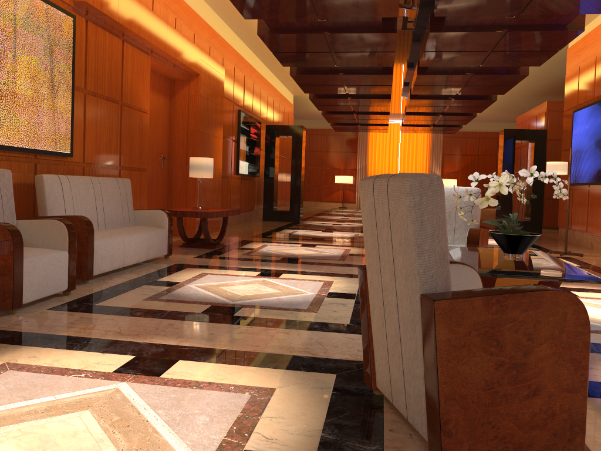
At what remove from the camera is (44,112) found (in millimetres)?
4930

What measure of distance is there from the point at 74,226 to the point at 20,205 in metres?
0.69

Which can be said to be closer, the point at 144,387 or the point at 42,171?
the point at 144,387

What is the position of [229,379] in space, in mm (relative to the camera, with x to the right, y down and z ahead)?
(-330, 810, 2410)

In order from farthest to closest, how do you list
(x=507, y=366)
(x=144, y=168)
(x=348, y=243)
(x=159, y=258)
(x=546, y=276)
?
(x=348, y=243)
(x=144, y=168)
(x=159, y=258)
(x=546, y=276)
(x=507, y=366)

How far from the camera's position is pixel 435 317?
1595 mm

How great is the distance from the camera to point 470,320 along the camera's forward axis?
63.6 inches

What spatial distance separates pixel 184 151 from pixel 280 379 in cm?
683

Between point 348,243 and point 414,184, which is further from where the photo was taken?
point 348,243

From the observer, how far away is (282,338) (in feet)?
10.2

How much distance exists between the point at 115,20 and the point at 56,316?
386 cm

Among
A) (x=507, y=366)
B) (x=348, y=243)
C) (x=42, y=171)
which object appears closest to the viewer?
(x=507, y=366)

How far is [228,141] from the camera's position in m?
10.9

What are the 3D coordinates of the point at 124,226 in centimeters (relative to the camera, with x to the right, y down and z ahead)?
(-198, 25, 585)

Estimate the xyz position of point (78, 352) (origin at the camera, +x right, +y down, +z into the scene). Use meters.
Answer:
(-1.16, 0.77, 2.71)

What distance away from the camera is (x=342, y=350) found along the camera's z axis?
2.91m

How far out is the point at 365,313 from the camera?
2.24 m

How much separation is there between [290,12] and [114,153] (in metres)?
3.02

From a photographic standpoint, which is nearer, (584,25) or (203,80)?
(584,25)

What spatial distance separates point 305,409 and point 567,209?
7.24m

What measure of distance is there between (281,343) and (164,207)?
6.20 m

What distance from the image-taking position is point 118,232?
17.0ft

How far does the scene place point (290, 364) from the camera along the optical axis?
2.65 meters
